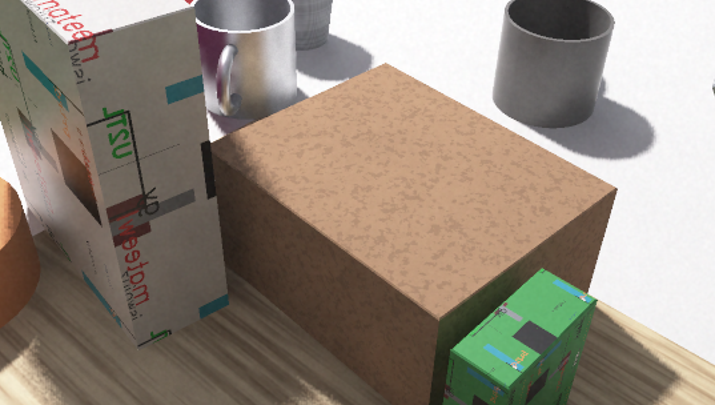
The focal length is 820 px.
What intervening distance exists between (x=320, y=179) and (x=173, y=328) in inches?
4.87

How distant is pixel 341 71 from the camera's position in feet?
2.354

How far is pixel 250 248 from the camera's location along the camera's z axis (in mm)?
488

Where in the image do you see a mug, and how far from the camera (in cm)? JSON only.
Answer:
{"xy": [549, 65], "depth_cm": 62.2}

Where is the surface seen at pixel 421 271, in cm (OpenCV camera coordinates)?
(3.1, 3.3, 39.8)

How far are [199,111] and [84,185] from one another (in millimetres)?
70

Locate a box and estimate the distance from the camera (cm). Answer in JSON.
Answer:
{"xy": [400, 224], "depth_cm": 42.4}

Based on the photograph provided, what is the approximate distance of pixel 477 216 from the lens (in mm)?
431

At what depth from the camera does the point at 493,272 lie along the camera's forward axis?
1.305 ft

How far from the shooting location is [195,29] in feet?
1.253

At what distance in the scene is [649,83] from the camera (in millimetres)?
715

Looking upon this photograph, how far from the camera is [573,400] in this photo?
447 mm

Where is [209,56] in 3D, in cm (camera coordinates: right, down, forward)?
(-11.2, -11.0, 62.8)

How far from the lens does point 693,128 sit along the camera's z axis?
2.167 ft
